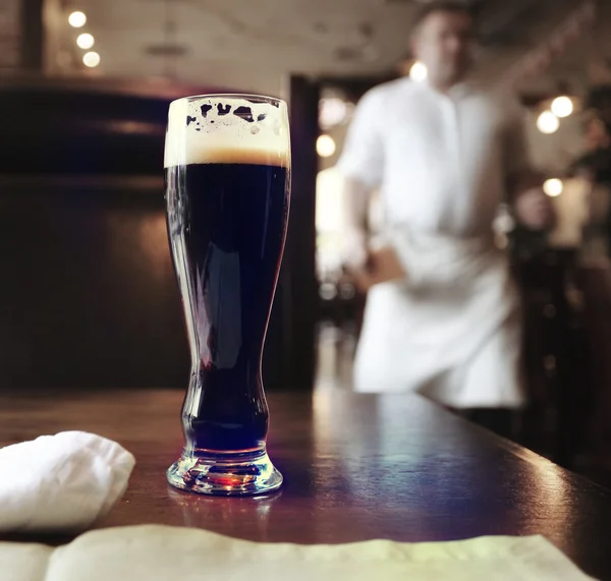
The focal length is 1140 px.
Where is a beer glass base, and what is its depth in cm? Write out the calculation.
Location: (224, 473)
Endpoints: (167, 471), (281, 475)
Size in the image = sqrt((281 - 167)^2 + (475 - 471)^2) = 114 px
Actual size ≈ 6.6 cm
Distance from the camera = focal length * actual size / size in the image = 1140 * 6.6 / 114 = 66.0 cm
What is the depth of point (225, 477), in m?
0.66
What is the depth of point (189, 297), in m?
0.68
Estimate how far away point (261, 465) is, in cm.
66.6
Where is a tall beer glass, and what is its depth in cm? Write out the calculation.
Location: (226, 278)
Endpoints: (223, 491), (229, 95)
Size in the image = sqrt((229 - 223)^2 + (491 - 95)^2) = 396 px
Actual size ≈ 23.4 cm
Distance from the camera = focal length * actual size / size in the image = 1140 * 23.4 / 396 = 67.4 cm
